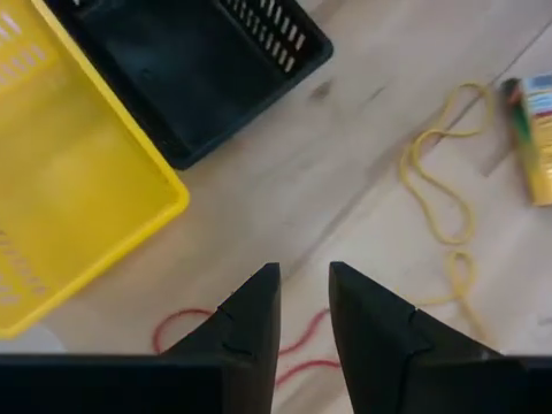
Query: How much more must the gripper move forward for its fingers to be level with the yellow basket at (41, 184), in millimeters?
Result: 125
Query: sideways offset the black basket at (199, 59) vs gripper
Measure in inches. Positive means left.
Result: +2.4
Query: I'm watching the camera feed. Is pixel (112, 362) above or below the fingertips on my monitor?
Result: below
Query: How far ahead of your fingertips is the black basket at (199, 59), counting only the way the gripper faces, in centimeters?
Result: 17.2
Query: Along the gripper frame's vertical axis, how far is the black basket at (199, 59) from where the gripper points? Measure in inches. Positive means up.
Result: +2.6
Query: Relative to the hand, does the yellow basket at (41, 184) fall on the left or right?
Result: left
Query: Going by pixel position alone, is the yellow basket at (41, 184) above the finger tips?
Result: yes
